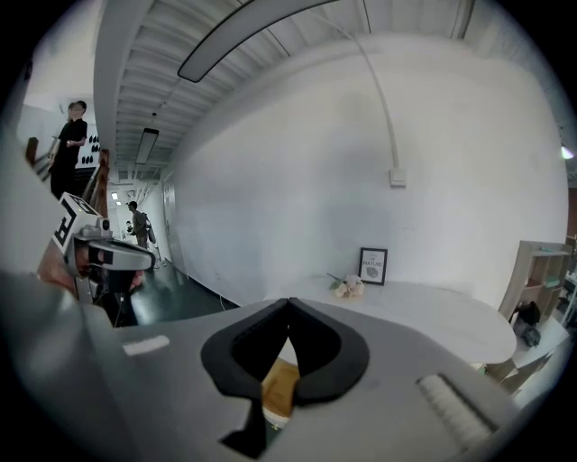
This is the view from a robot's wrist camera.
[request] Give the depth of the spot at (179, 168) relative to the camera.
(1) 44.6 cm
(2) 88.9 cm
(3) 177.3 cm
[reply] (3)
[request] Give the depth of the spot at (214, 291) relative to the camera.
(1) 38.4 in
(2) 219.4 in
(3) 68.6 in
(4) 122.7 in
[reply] (3)
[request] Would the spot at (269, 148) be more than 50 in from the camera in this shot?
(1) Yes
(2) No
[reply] (2)
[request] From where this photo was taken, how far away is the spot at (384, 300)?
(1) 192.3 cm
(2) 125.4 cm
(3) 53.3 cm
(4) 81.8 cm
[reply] (3)
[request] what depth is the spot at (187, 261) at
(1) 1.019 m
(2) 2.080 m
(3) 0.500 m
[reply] (2)
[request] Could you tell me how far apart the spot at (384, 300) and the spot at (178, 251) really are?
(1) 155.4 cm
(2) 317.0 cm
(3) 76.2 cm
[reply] (2)
